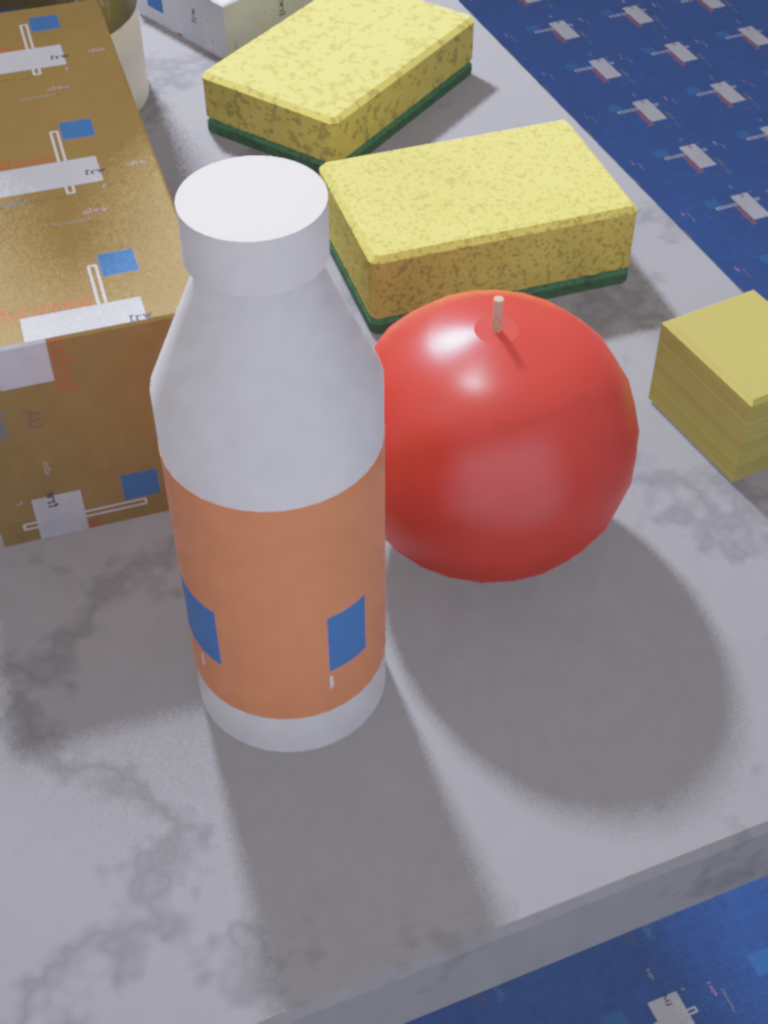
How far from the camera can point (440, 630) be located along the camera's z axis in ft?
1.282

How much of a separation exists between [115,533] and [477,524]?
0.403 feet

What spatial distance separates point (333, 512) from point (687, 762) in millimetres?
126

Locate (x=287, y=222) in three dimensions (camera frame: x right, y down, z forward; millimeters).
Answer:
(-19, -56, 262)

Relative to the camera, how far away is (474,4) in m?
2.669

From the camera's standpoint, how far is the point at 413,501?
1.181ft

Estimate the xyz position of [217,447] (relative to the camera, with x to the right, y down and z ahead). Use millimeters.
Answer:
(-35, -13, 285)

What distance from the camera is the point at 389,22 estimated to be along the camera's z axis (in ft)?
1.927

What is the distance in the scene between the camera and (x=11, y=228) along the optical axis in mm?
401

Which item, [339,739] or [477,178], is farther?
[477,178]

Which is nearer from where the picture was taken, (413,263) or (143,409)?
(143,409)

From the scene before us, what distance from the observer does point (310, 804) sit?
1.153 ft

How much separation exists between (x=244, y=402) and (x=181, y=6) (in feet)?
1.334

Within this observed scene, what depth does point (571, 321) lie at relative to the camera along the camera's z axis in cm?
37.3

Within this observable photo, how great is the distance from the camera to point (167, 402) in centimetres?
29.0

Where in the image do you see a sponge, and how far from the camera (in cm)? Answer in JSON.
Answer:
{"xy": [338, 78], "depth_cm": 55.4}

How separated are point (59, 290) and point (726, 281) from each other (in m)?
0.251

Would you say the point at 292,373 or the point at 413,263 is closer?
the point at 292,373
